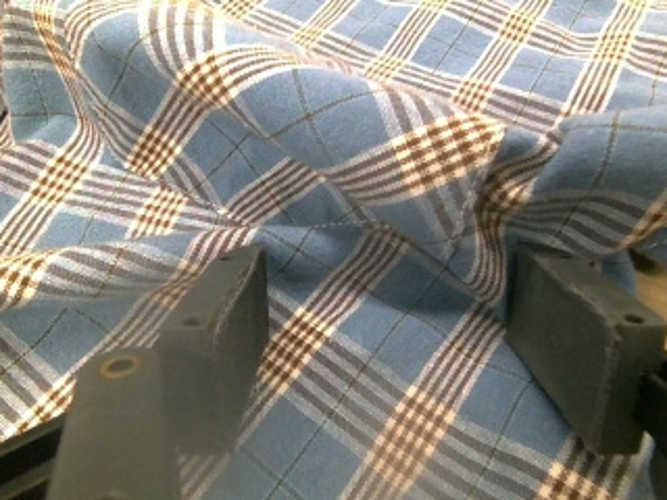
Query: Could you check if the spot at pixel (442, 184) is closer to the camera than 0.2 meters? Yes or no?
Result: yes
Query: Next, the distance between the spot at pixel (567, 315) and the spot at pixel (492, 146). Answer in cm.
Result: 3.2 centimeters
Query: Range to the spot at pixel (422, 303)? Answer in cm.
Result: 9.5 centimeters
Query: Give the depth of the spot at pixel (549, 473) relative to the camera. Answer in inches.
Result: 3.0 inches
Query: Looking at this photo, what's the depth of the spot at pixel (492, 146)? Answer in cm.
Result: 7.8 centimeters
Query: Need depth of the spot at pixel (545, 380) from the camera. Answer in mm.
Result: 81 millimeters
